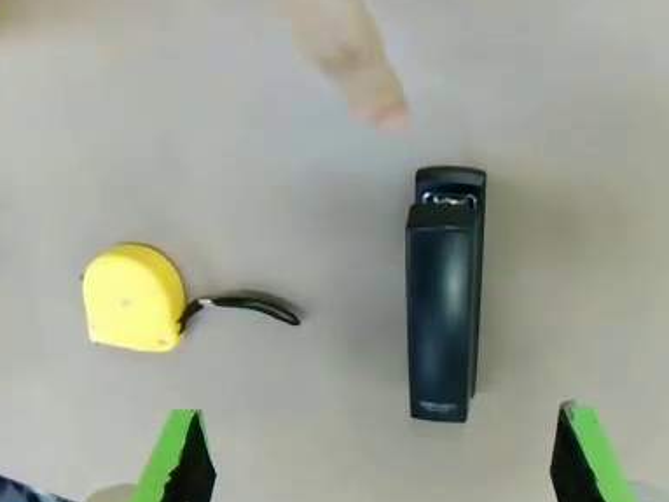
What does the stapler at (x=444, y=292) measure across?
Answer:
about 3.0 cm
i need the depth for the stapler at (x=444, y=292)
Answer:
about 25.4 cm
The stapler at (x=444, y=292), length end to end?
Answer:
about 11.8 cm
